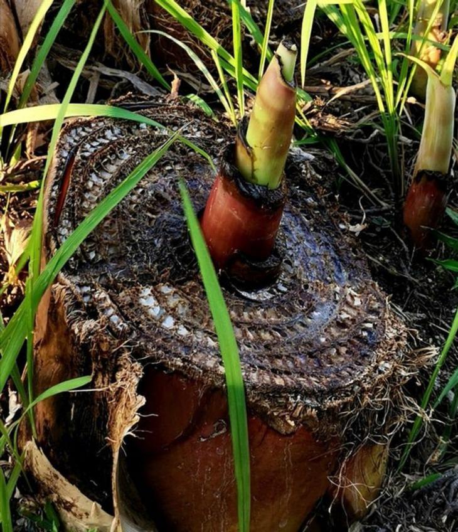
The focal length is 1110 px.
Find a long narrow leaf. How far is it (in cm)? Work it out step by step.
Pixel: (199, 66)
Endpoints: (156, 29), (230, 113)
Size in pixels = √((230 − 156)² + (113 − 29)²) = 112 px
True size ≈ 7.5 cm
Depth = focal length × true size / size in pixels = 1110 × 7.5 / 112 = 74.3 cm
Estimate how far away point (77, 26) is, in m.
0.848
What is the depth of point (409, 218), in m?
0.773
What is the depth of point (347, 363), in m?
0.599
